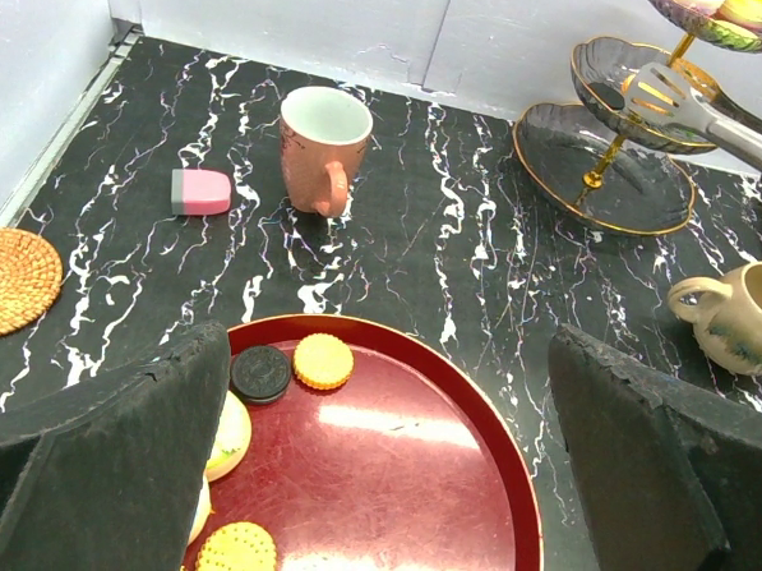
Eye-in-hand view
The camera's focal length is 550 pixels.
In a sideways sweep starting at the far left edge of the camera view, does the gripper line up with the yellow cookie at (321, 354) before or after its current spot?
Before.
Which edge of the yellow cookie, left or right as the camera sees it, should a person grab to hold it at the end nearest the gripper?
Right.
